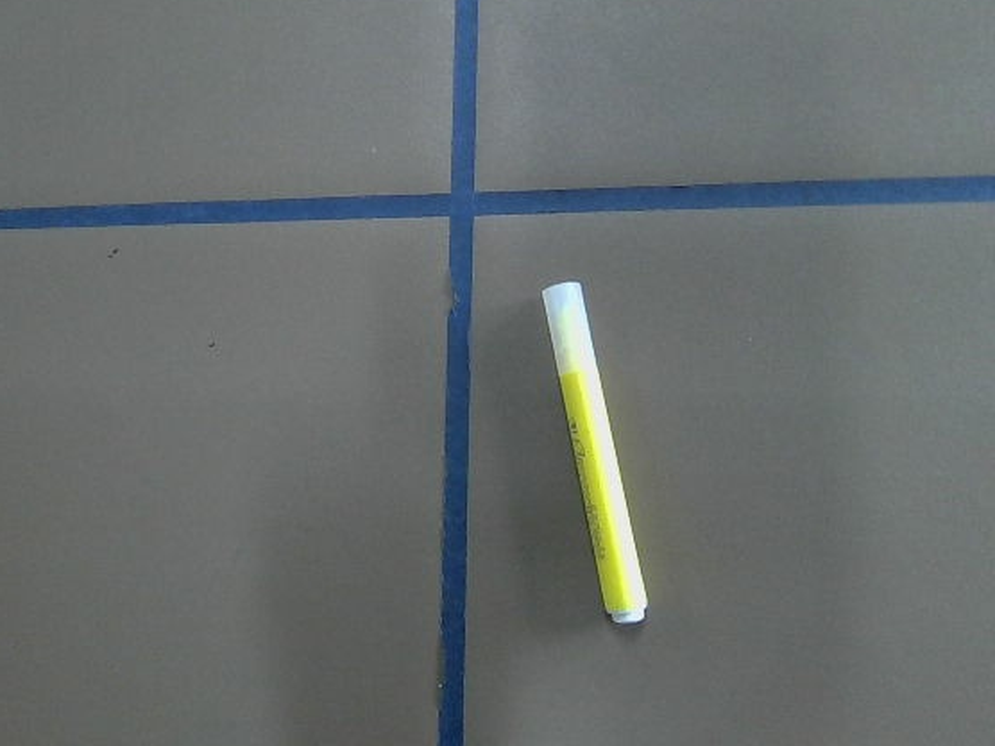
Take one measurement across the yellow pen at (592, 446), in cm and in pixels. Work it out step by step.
Real size ≈ 13.3 cm
Opposite edges: (558, 285), (630, 623)
Size in the image = √((630 − 558)² + (623 − 285)²) = 346 px
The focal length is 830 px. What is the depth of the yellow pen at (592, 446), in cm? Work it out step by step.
Depth = focal length × real size ÷ size in the image = 830 × 13.3 ÷ 346 = 31.9 cm
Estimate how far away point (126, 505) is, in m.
0.36
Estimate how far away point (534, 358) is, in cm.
34.1
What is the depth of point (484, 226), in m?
0.35
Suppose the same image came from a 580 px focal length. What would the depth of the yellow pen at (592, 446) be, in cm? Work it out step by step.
Depth = focal length × real size ÷ size in the image = 580 × 13.3 ÷ 346 = 22.3 cm
